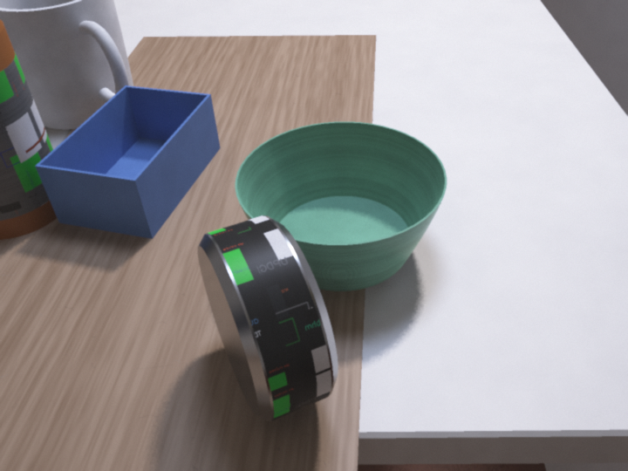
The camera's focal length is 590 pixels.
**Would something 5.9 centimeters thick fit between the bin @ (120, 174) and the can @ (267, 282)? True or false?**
true

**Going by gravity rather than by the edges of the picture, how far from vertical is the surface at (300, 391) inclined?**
1°

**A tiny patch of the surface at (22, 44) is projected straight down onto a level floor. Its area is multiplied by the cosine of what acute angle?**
89°

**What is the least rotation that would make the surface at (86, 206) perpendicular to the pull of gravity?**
90°

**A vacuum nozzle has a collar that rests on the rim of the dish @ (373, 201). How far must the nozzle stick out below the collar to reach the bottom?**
4.6 centimeters

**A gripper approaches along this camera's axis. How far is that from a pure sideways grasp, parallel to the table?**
41°

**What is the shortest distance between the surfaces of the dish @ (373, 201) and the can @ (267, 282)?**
0.7 centimeters

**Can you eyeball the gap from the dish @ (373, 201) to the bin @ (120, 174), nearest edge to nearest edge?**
5.8 centimeters

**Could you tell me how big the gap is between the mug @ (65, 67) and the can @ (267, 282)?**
21.3 centimeters

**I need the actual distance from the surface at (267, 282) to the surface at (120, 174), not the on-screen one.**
24.2 centimeters

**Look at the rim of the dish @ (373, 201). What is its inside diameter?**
11.4 centimeters

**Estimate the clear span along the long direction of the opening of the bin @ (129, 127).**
10.3 centimeters

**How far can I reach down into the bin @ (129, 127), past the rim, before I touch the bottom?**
4.3 centimeters

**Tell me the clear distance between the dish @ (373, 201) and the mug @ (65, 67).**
14.5 centimeters

